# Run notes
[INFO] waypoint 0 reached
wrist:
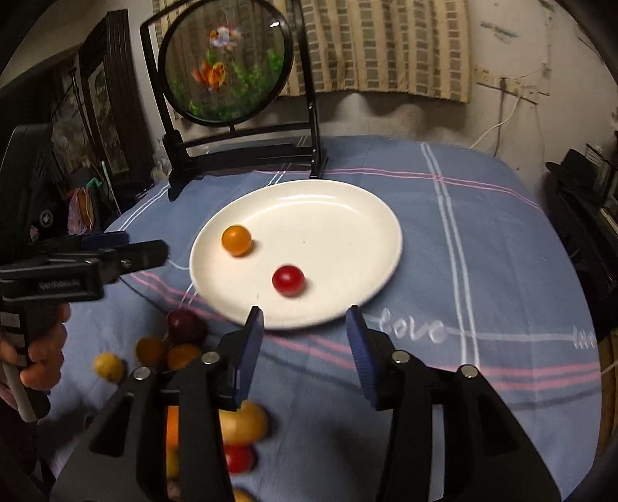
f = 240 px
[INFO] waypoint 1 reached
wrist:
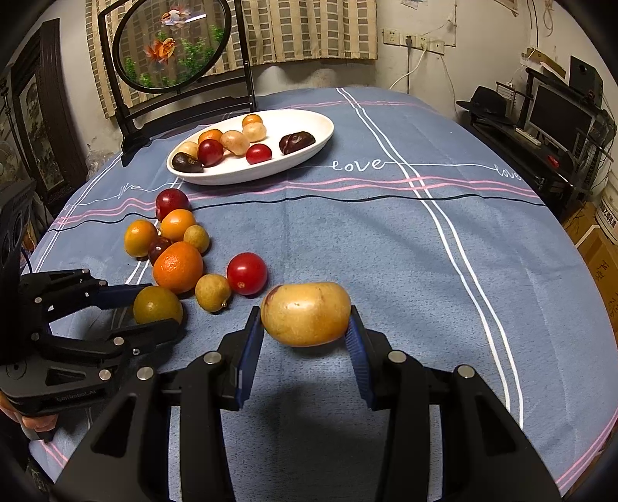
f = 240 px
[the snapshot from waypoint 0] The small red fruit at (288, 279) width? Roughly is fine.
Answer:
Around 3 cm
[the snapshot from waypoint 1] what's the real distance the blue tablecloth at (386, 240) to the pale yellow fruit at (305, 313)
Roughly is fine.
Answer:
Around 12 cm
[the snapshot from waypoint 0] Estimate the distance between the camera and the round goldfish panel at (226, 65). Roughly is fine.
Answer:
Around 33 cm
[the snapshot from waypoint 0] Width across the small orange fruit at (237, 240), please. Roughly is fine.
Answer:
Around 4 cm
